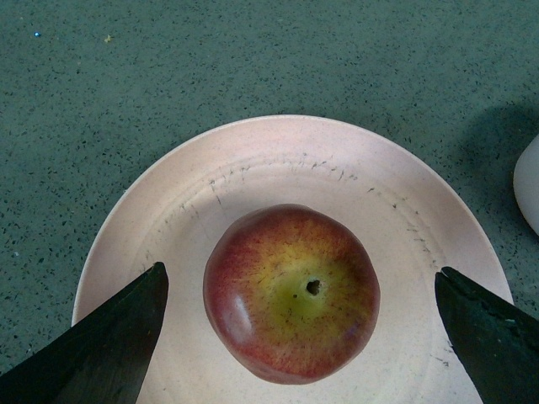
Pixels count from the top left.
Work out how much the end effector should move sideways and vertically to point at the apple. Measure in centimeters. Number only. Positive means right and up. [0.0, -1.9]
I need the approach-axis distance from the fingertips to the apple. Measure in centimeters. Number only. 1.5
